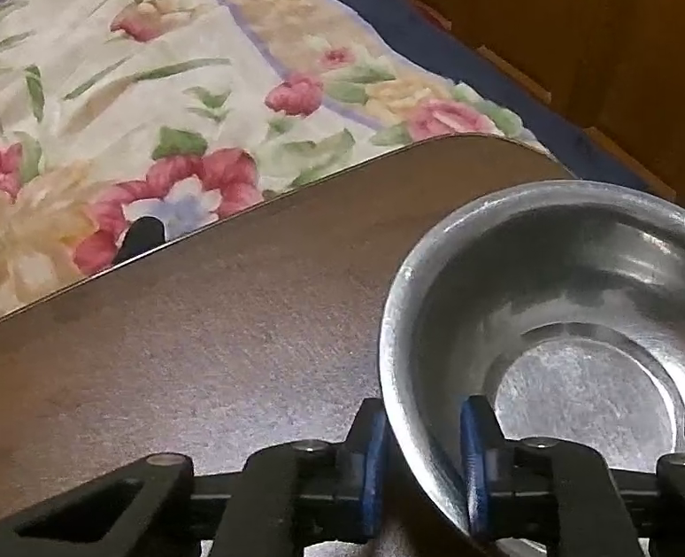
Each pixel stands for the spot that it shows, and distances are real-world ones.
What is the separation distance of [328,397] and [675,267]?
0.378 ft

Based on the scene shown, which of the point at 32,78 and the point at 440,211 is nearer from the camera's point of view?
the point at 440,211

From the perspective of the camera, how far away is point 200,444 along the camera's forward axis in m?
0.182

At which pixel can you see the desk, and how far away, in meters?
(72, 401), 0.187 meters

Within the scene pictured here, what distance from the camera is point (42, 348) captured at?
0.198 metres

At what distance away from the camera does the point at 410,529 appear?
0.166 meters

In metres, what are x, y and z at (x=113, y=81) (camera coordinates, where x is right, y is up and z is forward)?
(-0.288, 0.239, 0.761)

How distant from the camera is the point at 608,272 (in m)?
0.198

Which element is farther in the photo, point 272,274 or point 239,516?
point 272,274

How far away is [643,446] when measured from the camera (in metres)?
0.178

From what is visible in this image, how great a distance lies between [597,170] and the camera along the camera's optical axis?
0.719m

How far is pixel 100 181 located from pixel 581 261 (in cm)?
56.4

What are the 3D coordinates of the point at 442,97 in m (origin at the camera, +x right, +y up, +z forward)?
(0.115, 0.213, 0.757)

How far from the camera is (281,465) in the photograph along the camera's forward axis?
0.098m

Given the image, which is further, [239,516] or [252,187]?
[252,187]

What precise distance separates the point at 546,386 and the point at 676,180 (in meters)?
1.171

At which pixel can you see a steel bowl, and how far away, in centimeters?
(603,357), 19.5 centimeters

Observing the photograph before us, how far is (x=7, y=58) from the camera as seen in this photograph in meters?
0.796

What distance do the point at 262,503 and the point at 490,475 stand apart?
0.039 metres
